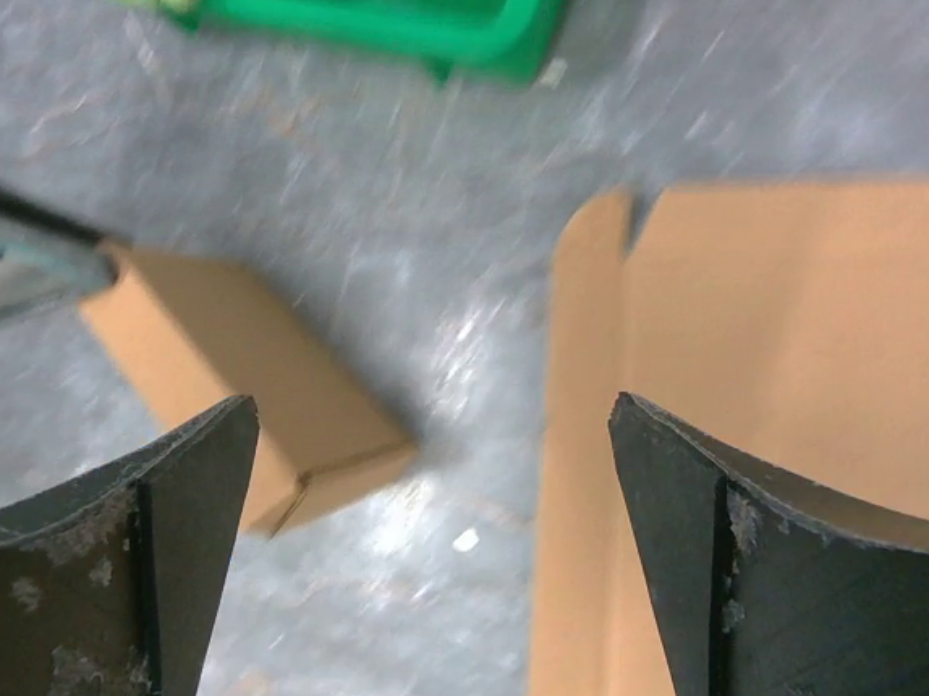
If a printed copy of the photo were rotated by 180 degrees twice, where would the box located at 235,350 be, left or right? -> left
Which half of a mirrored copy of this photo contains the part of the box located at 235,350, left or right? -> right
